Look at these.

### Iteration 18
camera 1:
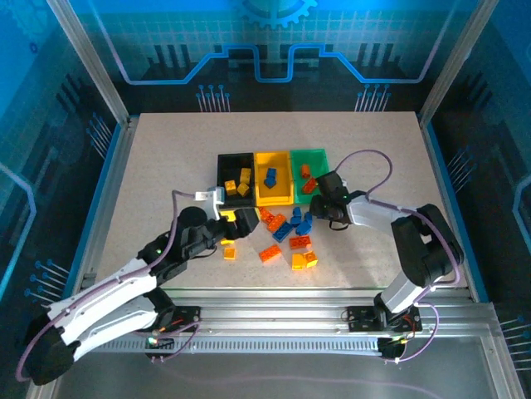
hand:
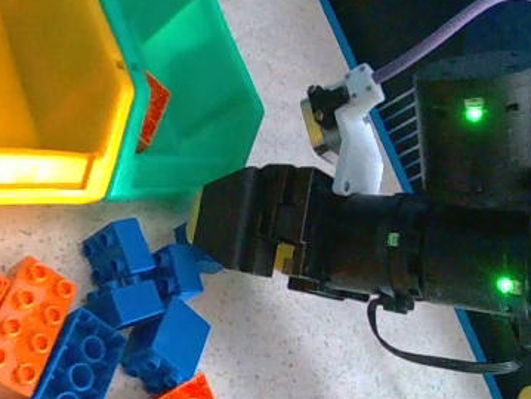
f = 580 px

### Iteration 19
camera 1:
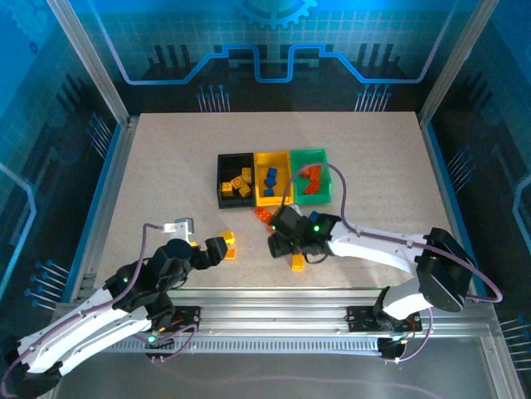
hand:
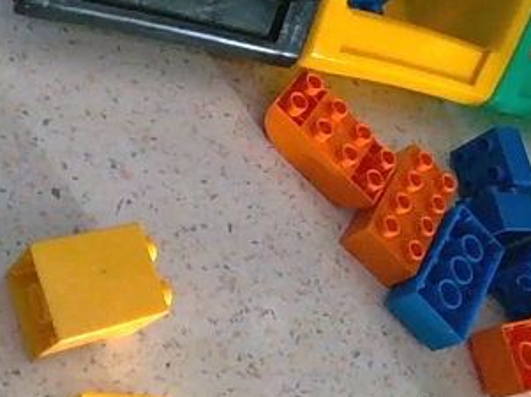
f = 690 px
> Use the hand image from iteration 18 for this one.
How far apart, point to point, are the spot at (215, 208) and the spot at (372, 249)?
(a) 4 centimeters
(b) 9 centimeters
(b) 9 centimeters
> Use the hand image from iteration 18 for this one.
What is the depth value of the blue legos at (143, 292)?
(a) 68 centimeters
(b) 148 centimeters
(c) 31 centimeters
(c) 31 centimeters
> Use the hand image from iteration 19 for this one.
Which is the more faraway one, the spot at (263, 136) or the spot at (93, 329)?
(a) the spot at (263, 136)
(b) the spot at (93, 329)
(a) the spot at (263, 136)
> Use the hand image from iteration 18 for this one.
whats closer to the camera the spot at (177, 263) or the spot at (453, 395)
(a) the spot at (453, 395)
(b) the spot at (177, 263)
(b) the spot at (177, 263)
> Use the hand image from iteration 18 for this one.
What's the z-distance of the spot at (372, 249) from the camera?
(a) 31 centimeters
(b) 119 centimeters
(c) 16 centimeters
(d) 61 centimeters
(a) 31 centimeters
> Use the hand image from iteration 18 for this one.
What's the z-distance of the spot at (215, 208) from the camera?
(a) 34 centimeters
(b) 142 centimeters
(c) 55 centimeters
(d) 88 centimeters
(a) 34 centimeters
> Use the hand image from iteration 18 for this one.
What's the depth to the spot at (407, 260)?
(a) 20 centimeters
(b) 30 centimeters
(b) 30 centimeters
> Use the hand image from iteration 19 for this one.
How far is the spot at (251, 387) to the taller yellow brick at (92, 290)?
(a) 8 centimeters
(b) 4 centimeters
(a) 8 centimeters
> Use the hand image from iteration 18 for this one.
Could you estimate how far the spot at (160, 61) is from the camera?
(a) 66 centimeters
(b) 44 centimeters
(b) 44 centimeters
